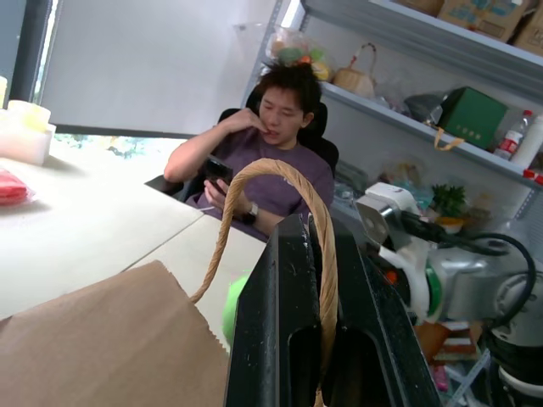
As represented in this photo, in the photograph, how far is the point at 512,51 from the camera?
1.18 meters

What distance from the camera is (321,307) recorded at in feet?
0.20

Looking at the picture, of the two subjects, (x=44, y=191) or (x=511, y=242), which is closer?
(x=511, y=242)

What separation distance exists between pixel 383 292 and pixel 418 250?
0.25m

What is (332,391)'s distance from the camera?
2.47 inches

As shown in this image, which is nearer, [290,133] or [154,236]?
[154,236]

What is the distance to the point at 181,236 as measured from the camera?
572mm

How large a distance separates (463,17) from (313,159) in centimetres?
80.6

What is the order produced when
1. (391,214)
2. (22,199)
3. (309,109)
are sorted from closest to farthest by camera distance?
(391,214) < (22,199) < (309,109)

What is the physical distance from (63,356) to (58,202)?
1.539 ft

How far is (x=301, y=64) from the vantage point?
3.394 feet

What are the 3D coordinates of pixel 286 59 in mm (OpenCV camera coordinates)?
(65, -617, 1430)

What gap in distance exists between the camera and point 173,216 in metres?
0.63

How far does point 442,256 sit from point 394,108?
1278mm

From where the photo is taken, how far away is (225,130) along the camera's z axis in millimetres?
1012

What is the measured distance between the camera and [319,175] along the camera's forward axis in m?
1.08

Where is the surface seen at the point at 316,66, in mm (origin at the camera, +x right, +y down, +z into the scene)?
(187, -575, 1399)

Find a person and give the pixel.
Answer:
(288,182)
